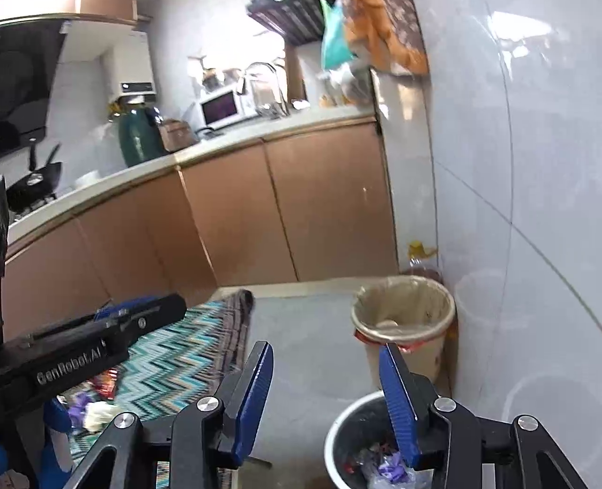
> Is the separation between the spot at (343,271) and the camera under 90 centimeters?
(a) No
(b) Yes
(a)
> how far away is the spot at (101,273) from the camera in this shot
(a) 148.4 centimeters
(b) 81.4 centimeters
(b)
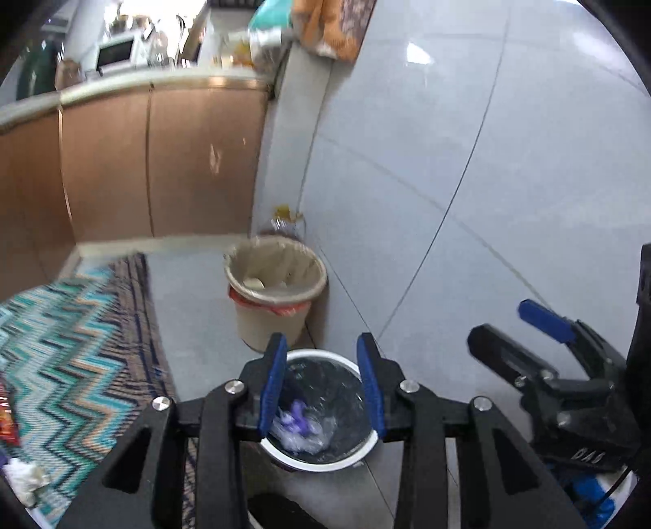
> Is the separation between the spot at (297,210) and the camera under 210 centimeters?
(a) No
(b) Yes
(b)
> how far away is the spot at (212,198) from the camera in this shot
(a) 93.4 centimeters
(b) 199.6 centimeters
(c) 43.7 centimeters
(a)
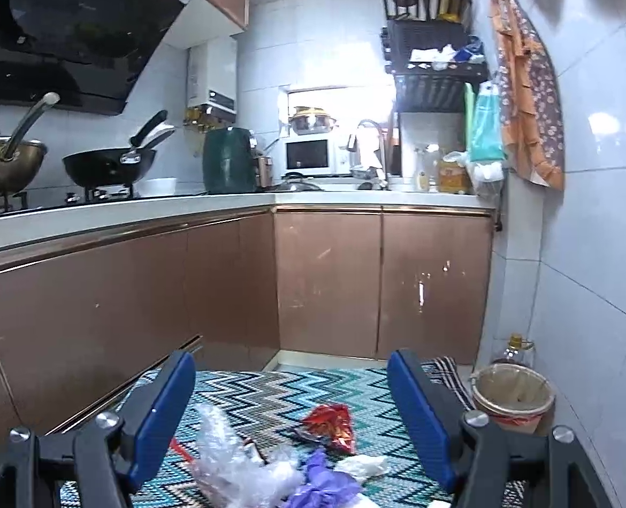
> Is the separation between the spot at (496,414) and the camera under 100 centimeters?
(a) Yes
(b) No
(a)
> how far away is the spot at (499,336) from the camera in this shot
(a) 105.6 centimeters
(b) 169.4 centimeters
(a)
